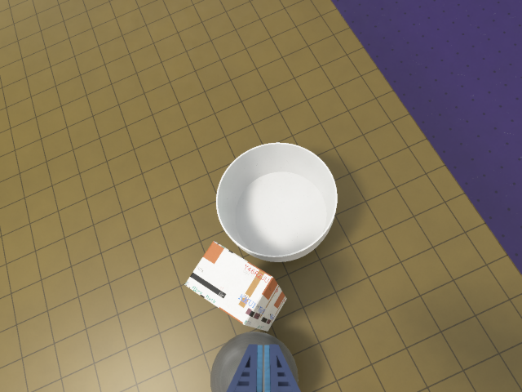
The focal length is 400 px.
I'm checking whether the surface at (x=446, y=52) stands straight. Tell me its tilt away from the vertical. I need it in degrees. 90°
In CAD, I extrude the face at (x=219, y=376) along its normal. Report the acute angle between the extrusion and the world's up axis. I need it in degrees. 42°
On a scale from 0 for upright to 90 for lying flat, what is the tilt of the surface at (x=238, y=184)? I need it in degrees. 12°
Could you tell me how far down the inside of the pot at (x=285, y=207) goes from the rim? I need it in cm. 5 cm
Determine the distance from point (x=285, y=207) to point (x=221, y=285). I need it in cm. 15 cm
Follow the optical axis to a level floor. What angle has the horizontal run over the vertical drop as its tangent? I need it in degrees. 22°
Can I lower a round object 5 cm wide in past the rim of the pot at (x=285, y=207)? yep
